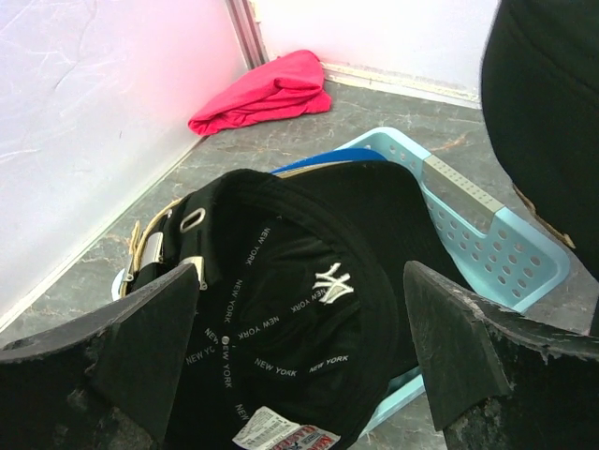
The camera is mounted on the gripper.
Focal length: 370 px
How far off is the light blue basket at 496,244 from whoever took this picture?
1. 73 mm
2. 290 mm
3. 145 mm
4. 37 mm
2.
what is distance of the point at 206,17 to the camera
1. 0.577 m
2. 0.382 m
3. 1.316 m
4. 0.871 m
1.
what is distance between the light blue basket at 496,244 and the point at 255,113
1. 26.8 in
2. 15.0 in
2.
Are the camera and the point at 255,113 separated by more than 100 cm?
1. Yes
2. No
2.
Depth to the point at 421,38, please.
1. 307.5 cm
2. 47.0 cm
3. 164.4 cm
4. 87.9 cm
2.
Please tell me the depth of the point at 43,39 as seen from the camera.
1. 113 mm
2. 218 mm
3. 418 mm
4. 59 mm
3.
